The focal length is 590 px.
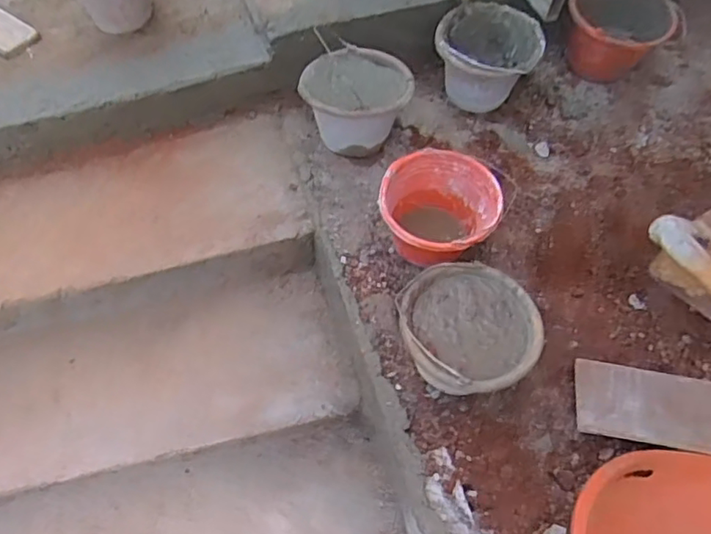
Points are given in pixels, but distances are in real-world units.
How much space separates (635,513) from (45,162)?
5.060 ft

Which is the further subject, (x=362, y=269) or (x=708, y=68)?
(x=708, y=68)

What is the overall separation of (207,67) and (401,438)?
108.9cm

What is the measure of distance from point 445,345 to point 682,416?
18.40 inches

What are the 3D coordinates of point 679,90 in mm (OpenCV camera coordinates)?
(788, -423, 1558)

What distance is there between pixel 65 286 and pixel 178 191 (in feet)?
1.202

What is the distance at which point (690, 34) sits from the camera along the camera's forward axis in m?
1.592

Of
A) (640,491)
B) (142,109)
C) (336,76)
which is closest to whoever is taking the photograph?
(640,491)

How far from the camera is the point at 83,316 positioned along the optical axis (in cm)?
136.1

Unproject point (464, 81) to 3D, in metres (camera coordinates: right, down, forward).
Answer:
(0.260, -0.448, 1.511)

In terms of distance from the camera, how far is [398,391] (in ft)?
3.874

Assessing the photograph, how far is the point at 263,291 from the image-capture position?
145.8cm

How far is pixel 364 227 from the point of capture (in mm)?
1390

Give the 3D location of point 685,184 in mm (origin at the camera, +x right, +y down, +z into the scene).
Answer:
(745, -179, 1429)

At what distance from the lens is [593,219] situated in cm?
139.8

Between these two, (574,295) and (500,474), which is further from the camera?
(574,295)

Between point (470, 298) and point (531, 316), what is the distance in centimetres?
11.4

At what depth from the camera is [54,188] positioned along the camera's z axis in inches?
58.77

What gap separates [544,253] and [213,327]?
786mm

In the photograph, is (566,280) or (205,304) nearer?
(566,280)

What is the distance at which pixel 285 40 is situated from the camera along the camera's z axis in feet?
5.010

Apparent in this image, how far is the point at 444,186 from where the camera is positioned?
135.7 cm

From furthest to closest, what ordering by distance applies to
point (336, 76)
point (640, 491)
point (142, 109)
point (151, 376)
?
point (142, 109) → point (336, 76) → point (151, 376) → point (640, 491)
